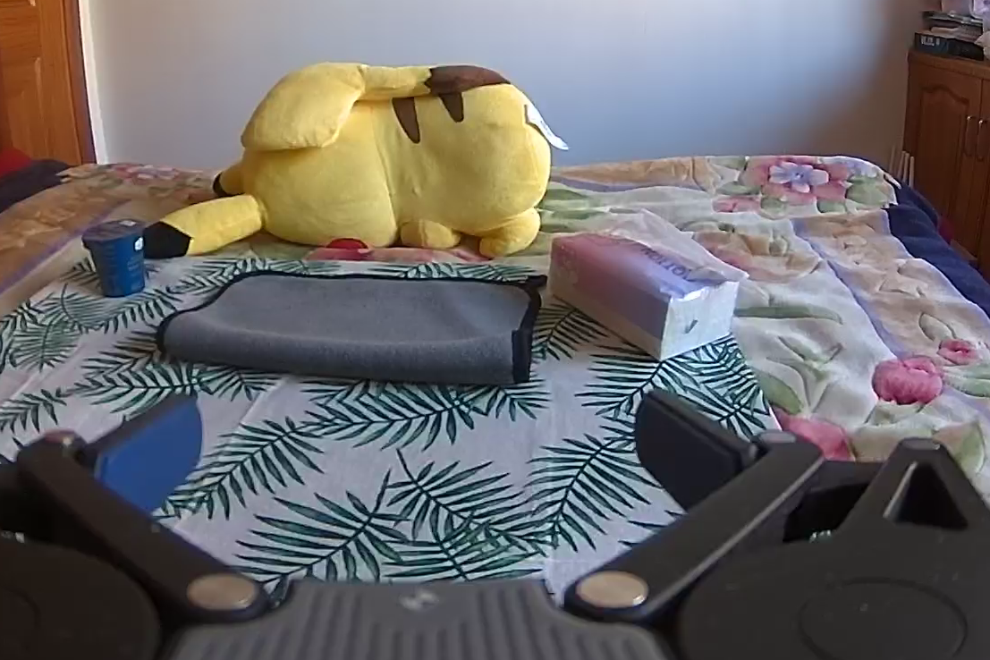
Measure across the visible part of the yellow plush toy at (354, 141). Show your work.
Real span: about 21.6 cm
Endpoints: (354, 63), (355, 238)
Span in pixels = sqrt((355 - 354)^2 + (238 - 63)^2) = 175 px
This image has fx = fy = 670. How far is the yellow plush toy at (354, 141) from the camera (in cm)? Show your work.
Distance from the camera = focal length * real span / span in pixels = 670 * 21.6 / 175 = 82.7 cm
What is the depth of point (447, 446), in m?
0.40
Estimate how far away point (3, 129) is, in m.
0.96
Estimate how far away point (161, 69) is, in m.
1.90
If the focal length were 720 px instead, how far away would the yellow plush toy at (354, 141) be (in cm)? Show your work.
Distance from the camera = focal length * real span / span in pixels = 720 * 21.6 / 175 = 88.9 cm
